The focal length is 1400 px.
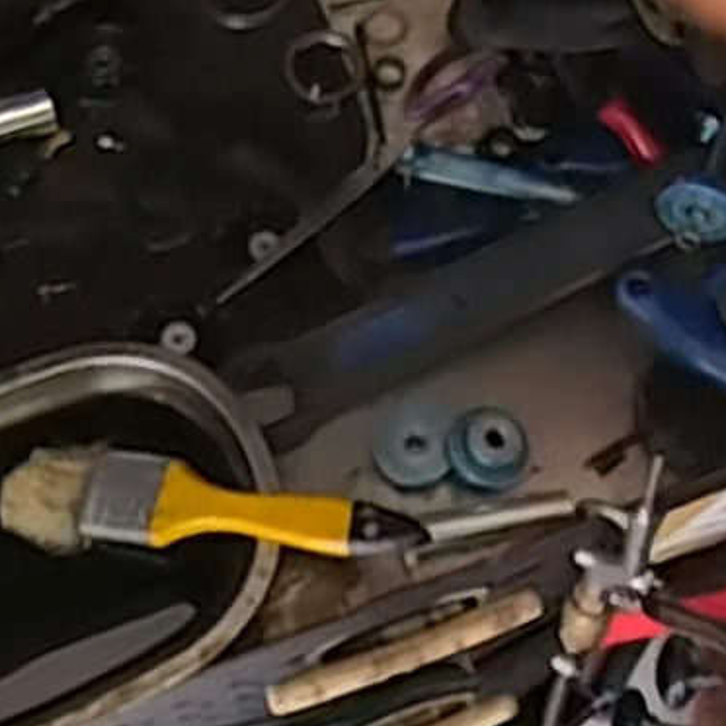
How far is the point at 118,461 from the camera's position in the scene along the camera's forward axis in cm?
59.7

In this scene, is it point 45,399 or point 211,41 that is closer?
point 45,399

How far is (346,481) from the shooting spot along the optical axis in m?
0.619

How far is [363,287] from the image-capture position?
0.634 meters

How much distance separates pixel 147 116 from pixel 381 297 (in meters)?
0.154

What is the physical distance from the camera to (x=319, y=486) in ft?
2.047

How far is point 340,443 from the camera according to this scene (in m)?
0.626

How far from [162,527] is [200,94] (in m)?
0.227

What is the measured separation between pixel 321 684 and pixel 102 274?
8.72 inches

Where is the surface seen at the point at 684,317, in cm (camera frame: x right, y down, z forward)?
(14.1, -2.0, 60.8)

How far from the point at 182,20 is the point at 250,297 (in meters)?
0.161

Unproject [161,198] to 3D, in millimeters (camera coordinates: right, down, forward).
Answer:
(-96, -79, 666)

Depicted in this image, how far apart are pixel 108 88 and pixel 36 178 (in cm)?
5.8

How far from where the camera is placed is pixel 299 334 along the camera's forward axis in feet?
2.070

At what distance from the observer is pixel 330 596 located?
1.946 ft

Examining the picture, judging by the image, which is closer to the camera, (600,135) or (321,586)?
(321,586)

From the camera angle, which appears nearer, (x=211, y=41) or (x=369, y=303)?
(x=369, y=303)

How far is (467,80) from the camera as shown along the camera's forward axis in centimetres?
67.9

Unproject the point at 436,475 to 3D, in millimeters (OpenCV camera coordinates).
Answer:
(32, 49, 614)

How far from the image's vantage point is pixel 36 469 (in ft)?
1.967

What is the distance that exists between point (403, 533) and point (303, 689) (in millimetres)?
158
